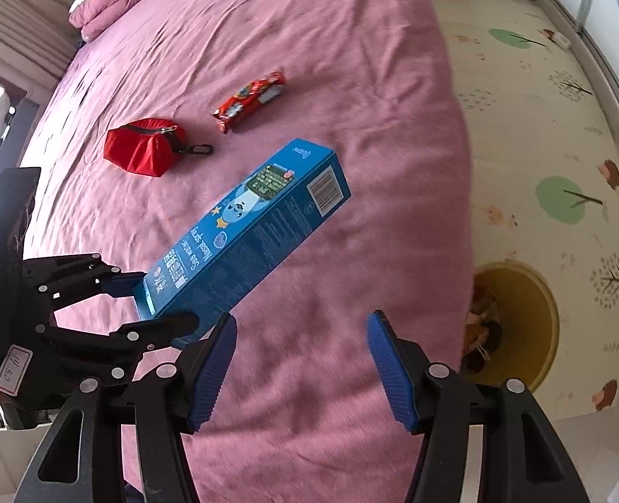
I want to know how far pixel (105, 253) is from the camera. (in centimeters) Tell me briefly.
The z-distance from the camera to pixel (105, 253) is 34.8 cm.
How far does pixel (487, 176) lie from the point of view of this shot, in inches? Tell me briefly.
Pixel (487, 176) appears at a camera distance of 26.4 in.
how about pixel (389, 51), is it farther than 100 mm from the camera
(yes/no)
Yes
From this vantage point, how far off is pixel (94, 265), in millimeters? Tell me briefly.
The camera is separated from pixel (94, 265) by 173 mm.
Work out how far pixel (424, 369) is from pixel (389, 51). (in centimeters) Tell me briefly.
Pixel (389, 51) lies at a distance from pixel (424, 369) of about 34.2 cm.
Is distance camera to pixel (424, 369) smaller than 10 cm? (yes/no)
Yes
